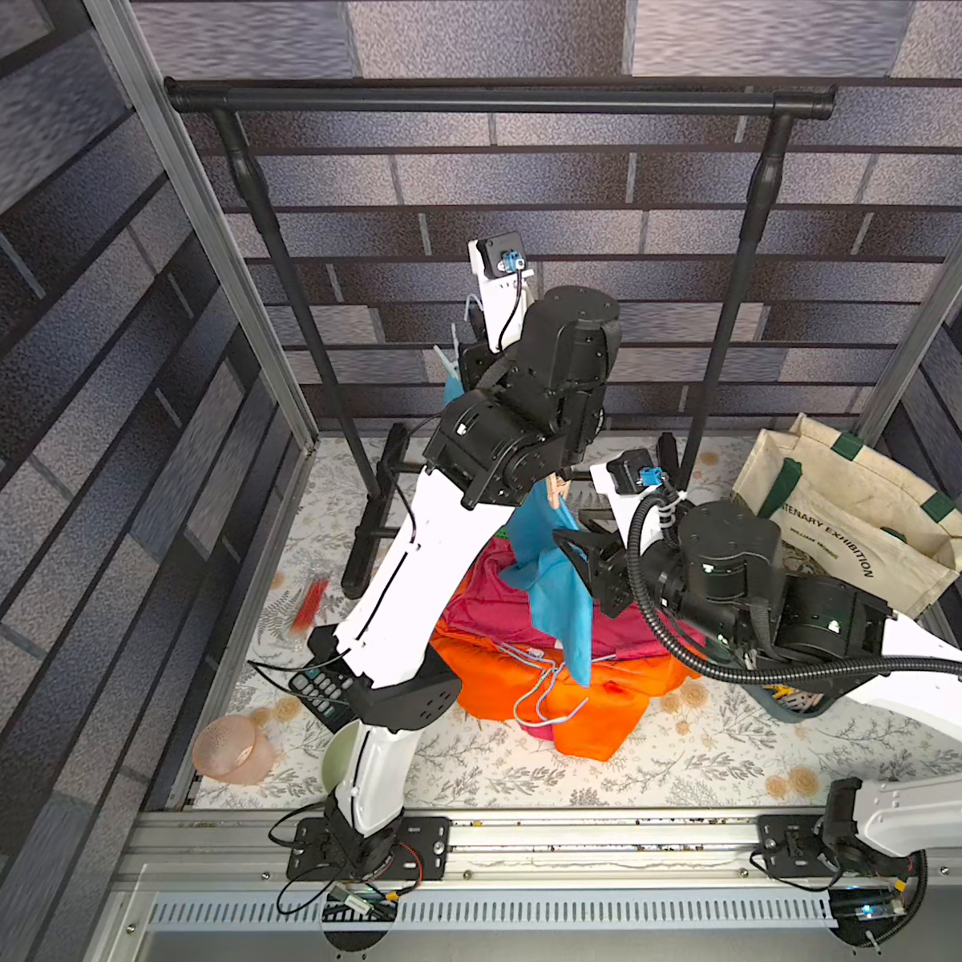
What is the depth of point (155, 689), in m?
0.810
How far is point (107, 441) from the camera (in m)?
0.711
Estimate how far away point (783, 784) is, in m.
0.808
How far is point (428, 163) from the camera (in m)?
0.861
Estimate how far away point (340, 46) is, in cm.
75.0
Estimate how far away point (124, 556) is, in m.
0.745
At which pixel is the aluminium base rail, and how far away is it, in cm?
(535, 871), 74.6 cm
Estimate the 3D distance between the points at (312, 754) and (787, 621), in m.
0.711
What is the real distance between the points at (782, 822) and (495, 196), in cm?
98.6
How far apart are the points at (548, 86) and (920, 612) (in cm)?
89.1
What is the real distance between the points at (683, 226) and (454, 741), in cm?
87.3
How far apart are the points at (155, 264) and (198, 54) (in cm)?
27.3
